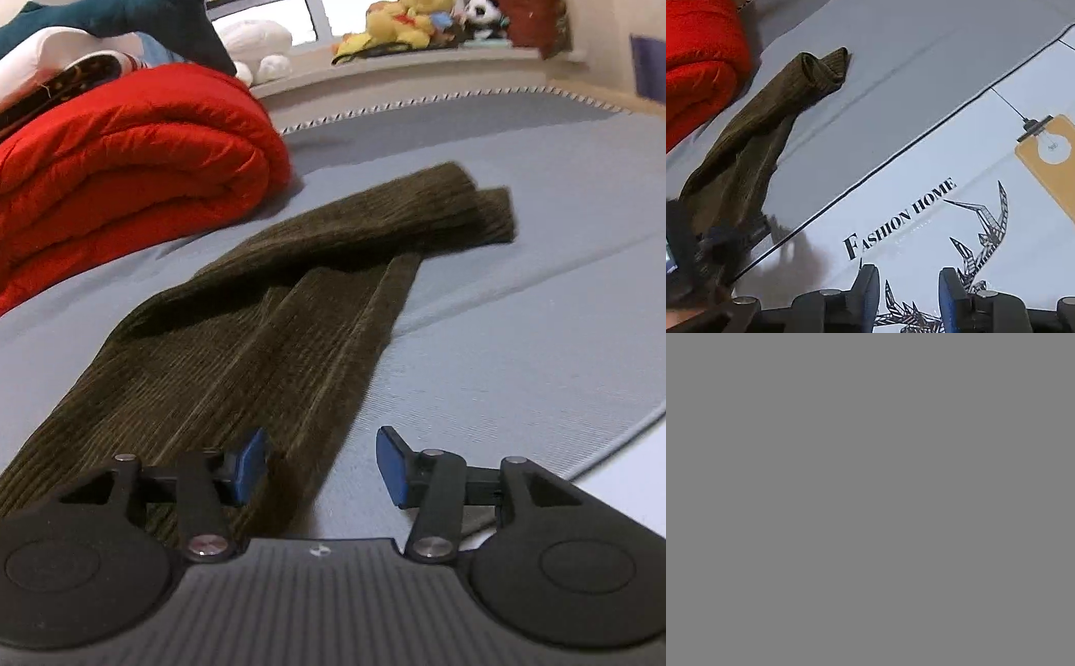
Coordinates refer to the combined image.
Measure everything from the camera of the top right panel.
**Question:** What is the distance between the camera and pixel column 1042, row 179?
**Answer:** Somewhere near 295 mm.

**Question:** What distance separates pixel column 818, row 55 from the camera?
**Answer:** That's 632 mm.

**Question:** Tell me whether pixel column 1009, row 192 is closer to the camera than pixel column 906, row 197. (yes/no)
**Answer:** Yes.

